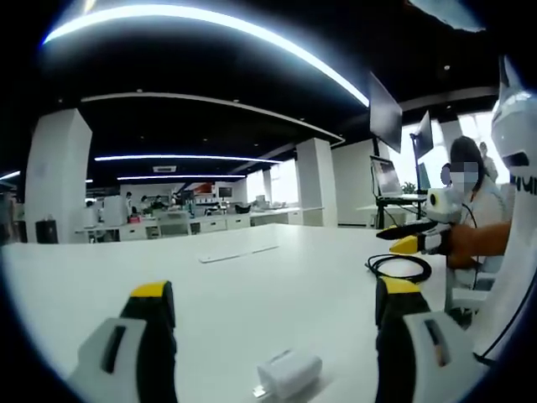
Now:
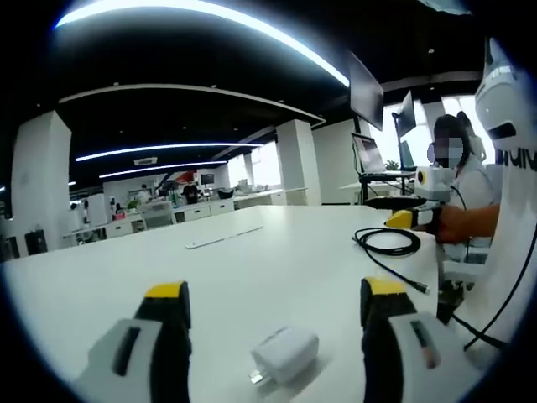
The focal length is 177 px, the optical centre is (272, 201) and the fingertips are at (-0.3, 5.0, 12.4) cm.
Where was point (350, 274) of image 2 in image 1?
[360, 301]
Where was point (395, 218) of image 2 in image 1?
[404, 243]
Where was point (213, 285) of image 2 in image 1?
[223, 300]
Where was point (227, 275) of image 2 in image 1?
[239, 293]
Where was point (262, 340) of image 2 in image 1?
[268, 359]
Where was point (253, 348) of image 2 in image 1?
[259, 364]
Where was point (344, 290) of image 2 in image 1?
[353, 316]
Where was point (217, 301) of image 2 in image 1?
[226, 317]
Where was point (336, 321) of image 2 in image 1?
[341, 346]
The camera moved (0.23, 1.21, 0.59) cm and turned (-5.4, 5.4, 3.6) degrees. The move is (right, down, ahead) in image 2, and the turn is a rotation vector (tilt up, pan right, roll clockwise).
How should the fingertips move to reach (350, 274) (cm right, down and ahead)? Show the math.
In image 1: (360, 301)
Lens distortion: too large to triangulate
Estimated depth ≈ 24.9 cm
Right of the camera ≈ 12.6 cm
Down from the camera ≈ 11.9 cm
From the fingertips = (right, down, depth) − fingertips = (12.6, 11.9, 24.9) − (-0.3, 5.0, 12.4) = (12.9, 6.9, 12.5) cm
Between the fingers? no
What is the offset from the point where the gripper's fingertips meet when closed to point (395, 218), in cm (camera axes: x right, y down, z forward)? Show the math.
In image 1: (404, 243)
Lens distortion: too large to triangulate
Estimated depth ≈ 22.4 cm
Right of the camera ≈ 19.0 cm
Down from the camera ≈ 2.7 cm
From the fingertips = (right, down, depth) − fingertips = (19.0, 2.7, 22.4) − (-0.3, 5.0, 12.4) = (19.3, -2.3, 10.0) cm
Between the fingers? no
